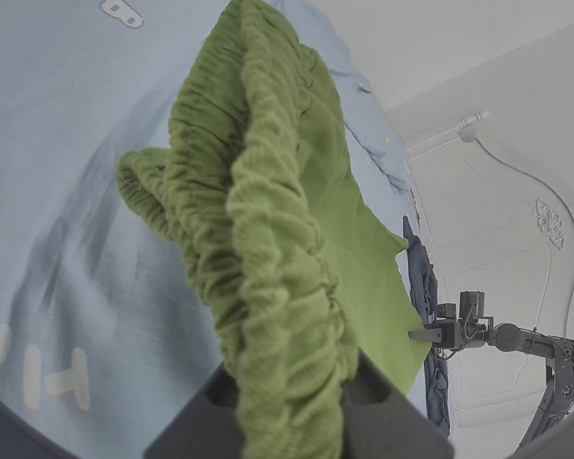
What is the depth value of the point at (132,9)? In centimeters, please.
12.7 cm
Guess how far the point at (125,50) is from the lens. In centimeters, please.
12.1 cm
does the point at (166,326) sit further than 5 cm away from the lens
Yes
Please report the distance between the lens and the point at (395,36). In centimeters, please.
105.3 cm
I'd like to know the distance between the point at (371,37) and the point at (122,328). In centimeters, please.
166.4 cm
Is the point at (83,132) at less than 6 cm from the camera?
No
